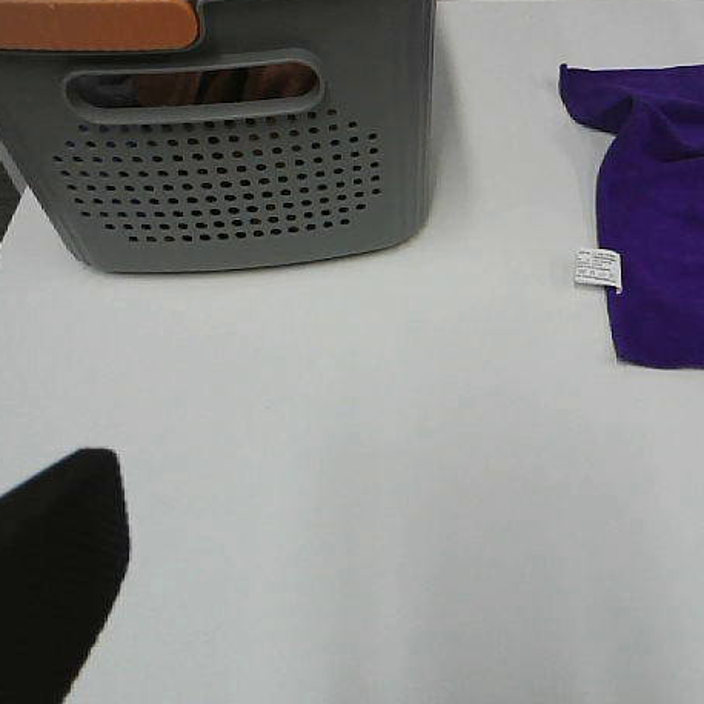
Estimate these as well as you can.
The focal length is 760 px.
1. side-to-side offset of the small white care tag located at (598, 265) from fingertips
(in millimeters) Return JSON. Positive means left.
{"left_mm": -109}
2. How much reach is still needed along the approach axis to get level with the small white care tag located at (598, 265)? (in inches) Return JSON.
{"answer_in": 13.5}
